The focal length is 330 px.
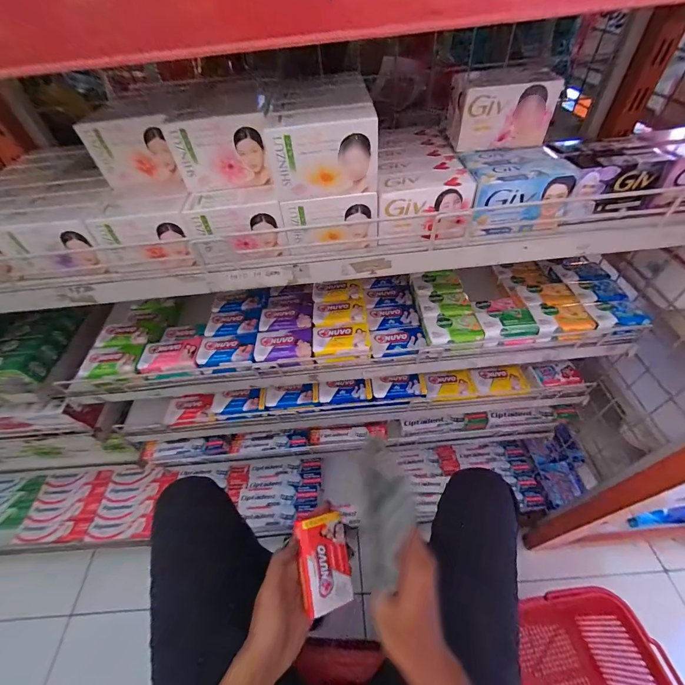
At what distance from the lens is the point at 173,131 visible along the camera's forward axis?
291 mm

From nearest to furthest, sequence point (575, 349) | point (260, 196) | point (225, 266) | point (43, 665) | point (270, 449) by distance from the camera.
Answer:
point (260, 196) → point (225, 266) → point (575, 349) → point (270, 449) → point (43, 665)

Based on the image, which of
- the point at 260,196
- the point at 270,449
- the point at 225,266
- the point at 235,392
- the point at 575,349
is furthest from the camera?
the point at 270,449

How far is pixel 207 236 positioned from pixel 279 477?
752mm

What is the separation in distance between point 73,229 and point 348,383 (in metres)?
0.43

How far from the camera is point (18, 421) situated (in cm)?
56.2

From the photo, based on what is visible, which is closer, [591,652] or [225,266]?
[225,266]

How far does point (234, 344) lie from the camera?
47.7 centimetres

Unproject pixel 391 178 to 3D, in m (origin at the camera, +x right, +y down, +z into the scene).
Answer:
(0.049, -0.164, 0.326)

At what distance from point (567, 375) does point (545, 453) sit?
0.43 metres

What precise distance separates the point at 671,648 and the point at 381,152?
1.25 metres

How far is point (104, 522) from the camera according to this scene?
2.765 feet

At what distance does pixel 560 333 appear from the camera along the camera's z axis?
0.46 m

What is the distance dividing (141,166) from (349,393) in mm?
426

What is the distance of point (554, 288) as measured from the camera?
512 millimetres

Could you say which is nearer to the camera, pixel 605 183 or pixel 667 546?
pixel 605 183

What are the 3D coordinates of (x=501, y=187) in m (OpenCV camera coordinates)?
(0.152, -0.148, 0.312)

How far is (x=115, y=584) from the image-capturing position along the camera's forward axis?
2.961 ft

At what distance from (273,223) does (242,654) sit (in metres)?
0.43

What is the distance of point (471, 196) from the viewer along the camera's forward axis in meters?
0.32

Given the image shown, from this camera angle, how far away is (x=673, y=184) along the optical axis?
12.67 inches

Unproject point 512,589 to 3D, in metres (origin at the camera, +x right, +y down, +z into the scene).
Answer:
(0.233, 0.340, 0.449)

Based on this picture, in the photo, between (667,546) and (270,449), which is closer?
(270,449)
